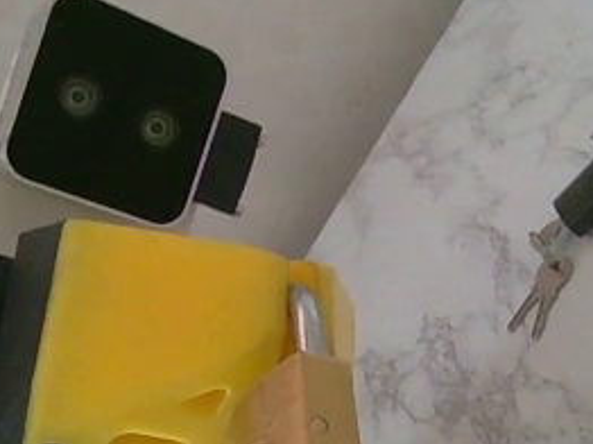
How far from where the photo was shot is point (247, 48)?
69.8 cm

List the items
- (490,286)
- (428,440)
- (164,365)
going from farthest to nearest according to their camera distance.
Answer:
(490,286)
(428,440)
(164,365)

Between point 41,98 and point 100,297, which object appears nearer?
point 100,297

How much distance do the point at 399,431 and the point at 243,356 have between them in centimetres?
33.8

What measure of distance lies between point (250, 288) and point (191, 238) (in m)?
0.012

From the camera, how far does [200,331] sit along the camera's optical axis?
11.1cm

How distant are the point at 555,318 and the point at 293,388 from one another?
30.2 centimetres

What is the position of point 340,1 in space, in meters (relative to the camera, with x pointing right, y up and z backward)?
(0.035, 0.170, -0.713)

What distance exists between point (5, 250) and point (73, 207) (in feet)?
0.055

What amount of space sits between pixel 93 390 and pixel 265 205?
0.612m

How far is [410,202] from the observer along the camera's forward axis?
21.94 inches

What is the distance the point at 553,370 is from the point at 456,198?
17.0 centimetres

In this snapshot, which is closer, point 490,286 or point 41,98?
point 41,98

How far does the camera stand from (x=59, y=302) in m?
0.119

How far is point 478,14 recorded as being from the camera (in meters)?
0.626

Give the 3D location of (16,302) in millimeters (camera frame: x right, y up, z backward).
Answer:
(-45, -13, -143)

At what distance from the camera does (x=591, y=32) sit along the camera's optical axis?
48.2 cm

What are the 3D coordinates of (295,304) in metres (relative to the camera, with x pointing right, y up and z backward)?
(0.000, -0.010, -0.111)

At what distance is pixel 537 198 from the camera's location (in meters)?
0.439

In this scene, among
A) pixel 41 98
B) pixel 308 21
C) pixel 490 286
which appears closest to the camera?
pixel 41 98

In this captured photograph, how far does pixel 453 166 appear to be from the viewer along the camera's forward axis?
53.3cm

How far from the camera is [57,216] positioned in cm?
18.9

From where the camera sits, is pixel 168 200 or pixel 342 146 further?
pixel 342 146
